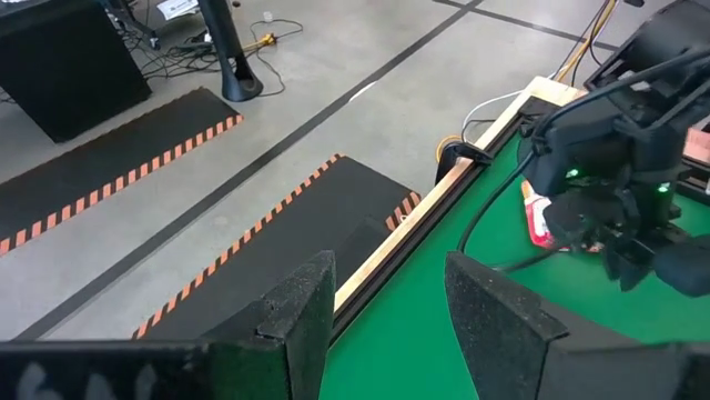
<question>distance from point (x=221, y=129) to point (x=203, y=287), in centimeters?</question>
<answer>99.4</answer>
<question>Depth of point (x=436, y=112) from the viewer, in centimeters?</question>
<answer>198.4</answer>
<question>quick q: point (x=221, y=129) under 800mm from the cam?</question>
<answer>no</answer>
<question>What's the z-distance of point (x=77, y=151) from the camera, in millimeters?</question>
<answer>1994</answer>
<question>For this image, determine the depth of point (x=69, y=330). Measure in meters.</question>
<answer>1.346</answer>
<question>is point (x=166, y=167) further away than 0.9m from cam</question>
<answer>yes</answer>
